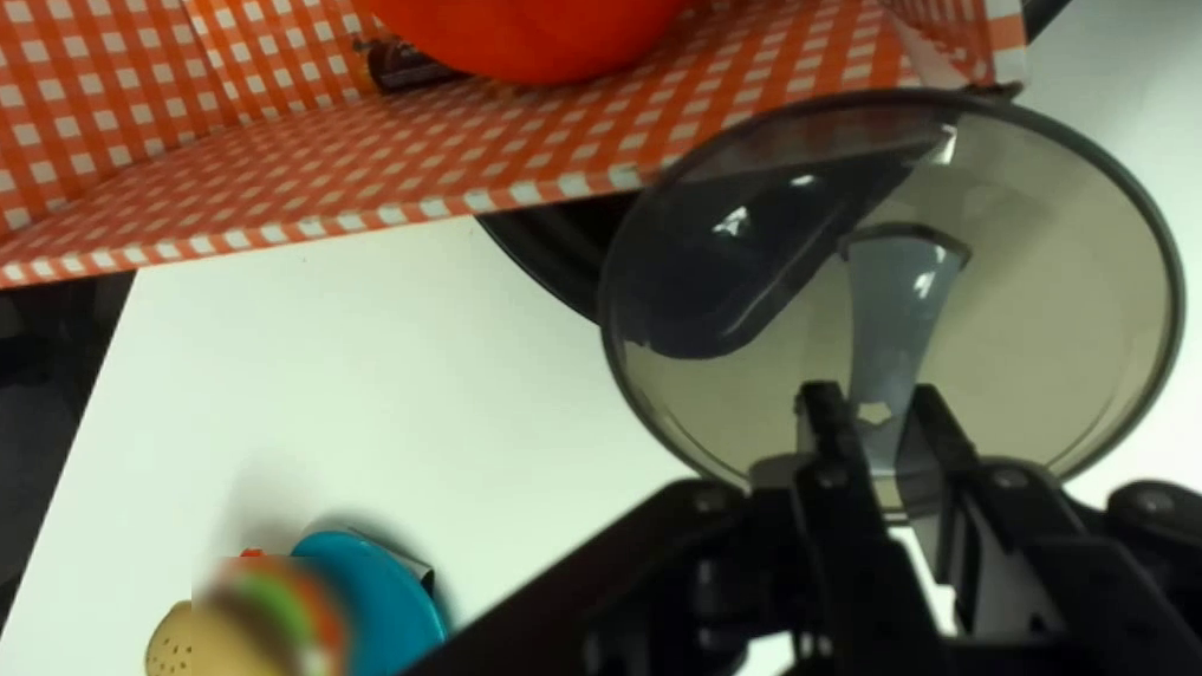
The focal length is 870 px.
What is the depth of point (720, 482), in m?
0.124
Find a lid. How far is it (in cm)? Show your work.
Pixel: (1045, 306)
Edges: (885, 90), (893, 464)
Apparent size = sqrt((893 - 885)^2 + (464 - 90)^2) = 374 px
Actual size ≈ 6.9 cm
Depth = focal length * actual size / apparent size = 870 * 6.9 / 374 = 16.1 cm
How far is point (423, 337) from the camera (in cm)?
34.8
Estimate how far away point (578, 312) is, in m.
0.286
